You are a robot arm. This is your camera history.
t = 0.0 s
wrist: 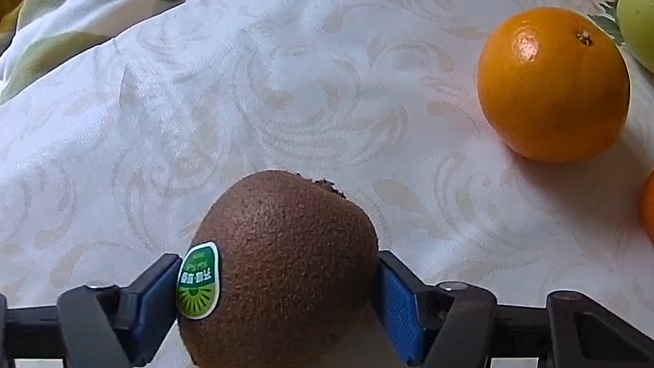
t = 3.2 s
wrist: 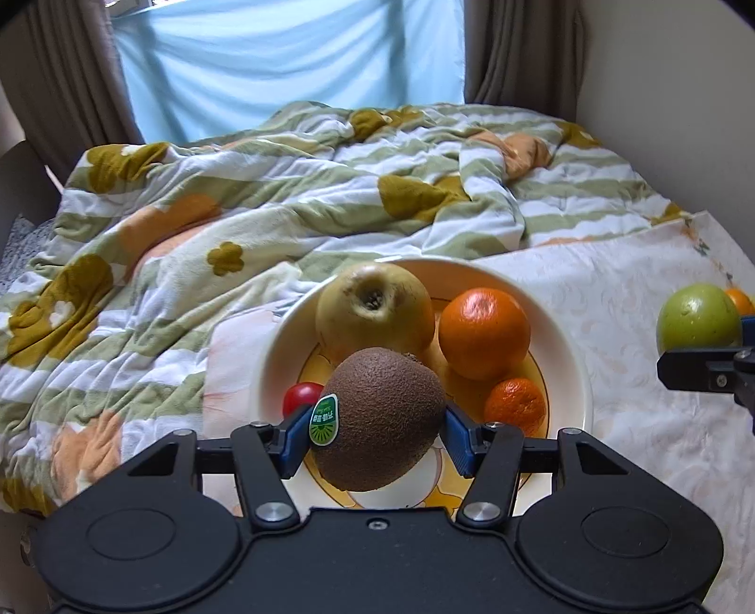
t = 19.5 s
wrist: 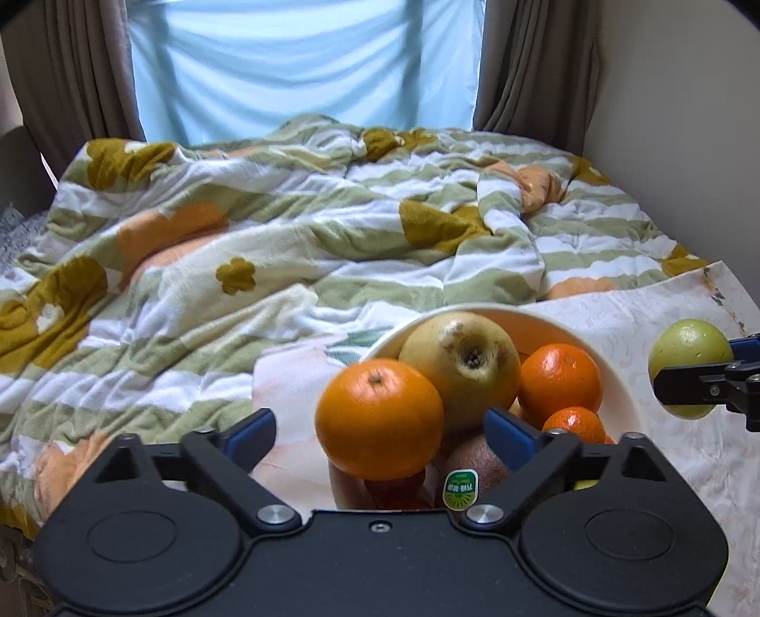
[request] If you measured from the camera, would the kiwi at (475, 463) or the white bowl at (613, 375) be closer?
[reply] The kiwi
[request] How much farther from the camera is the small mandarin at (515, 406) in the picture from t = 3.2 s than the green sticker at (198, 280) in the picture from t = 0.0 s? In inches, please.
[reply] 1.6 in
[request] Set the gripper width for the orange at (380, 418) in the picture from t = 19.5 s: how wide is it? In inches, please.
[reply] ~2.2 in
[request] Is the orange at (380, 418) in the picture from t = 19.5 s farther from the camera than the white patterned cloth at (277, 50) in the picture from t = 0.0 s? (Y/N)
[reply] N
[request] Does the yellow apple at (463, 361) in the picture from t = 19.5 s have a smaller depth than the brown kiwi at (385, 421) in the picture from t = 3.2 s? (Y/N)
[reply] N
